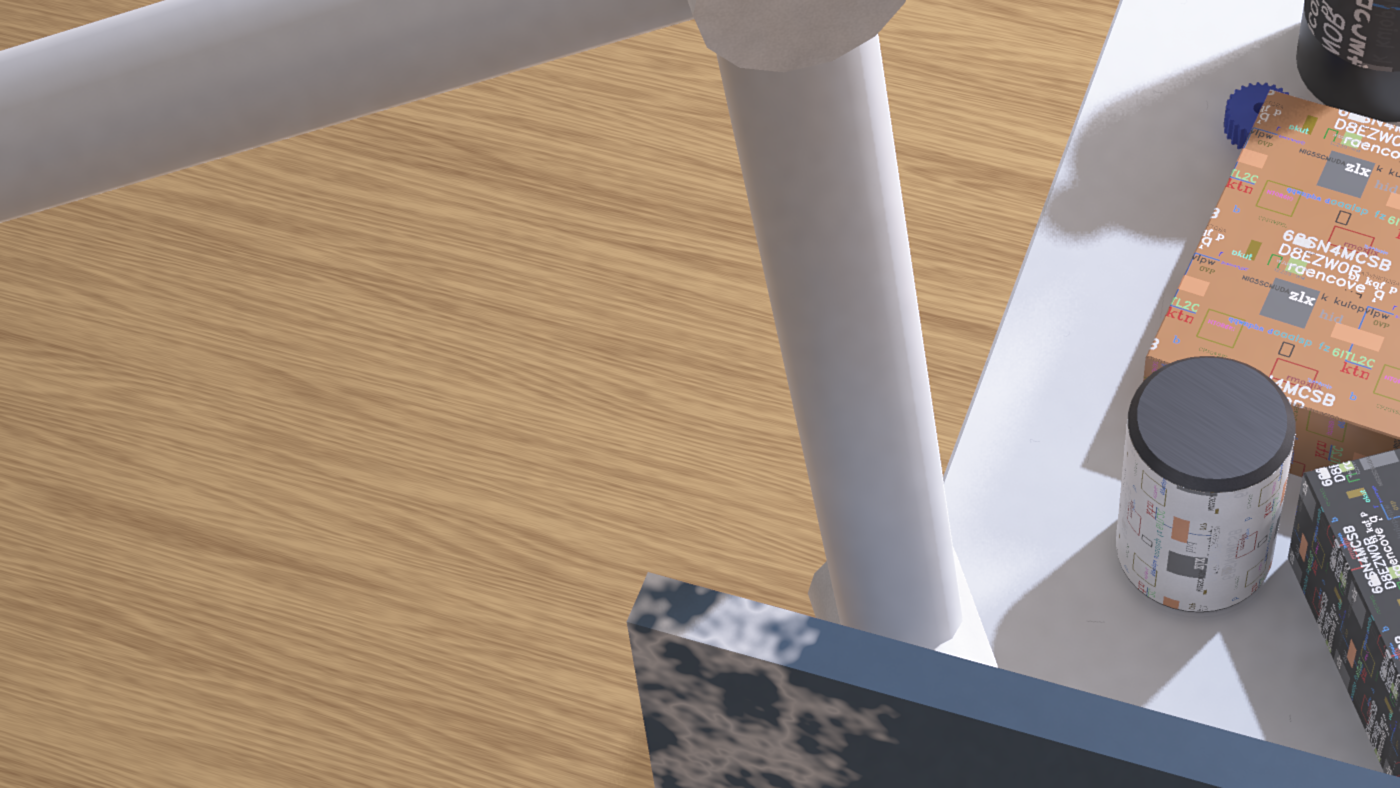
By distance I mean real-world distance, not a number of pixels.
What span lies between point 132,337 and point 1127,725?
153.6 centimetres

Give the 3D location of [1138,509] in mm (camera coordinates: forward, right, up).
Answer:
(1292, 199, -52)

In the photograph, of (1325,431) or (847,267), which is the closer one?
(847,267)

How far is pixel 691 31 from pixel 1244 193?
110.5cm

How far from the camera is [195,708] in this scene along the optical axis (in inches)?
82.48

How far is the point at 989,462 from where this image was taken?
1.39m

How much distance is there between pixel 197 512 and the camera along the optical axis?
7.208ft

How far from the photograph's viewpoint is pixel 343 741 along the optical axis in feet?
6.79

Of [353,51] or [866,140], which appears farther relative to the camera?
[866,140]

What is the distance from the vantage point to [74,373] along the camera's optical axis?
89.91 inches

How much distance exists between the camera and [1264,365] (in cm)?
134.6

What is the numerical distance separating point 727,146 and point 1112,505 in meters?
1.05

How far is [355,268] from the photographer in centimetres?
232.7

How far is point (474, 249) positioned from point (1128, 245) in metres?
0.96

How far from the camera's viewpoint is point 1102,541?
1.36m

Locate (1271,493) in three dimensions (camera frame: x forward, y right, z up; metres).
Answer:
(1.267, 0.254, -0.044)

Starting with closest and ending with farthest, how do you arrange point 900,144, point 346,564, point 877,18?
point 877,18
point 346,564
point 900,144
